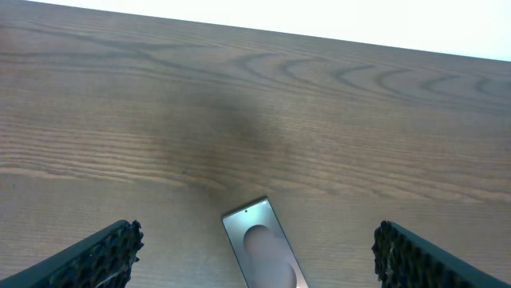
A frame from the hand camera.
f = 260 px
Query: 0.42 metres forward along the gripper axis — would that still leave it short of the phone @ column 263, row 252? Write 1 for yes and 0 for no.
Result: 0
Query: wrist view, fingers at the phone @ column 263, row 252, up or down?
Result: down
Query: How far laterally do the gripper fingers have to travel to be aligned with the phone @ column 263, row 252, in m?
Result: right: 0.009
